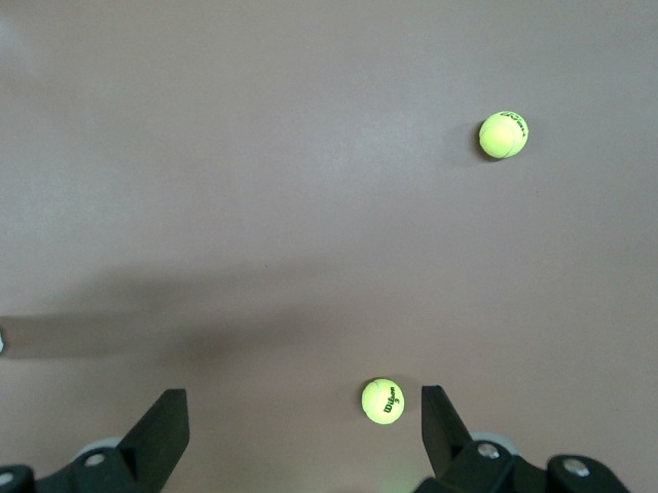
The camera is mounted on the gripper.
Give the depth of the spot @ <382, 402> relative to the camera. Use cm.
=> 62.5 cm
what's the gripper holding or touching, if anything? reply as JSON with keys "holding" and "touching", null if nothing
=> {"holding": null, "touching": null}
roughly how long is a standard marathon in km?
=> A marathon is about 42.2 km long.
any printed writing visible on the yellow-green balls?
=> Yes, dark print
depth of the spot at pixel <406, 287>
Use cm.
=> 65.2 cm
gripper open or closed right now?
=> Open
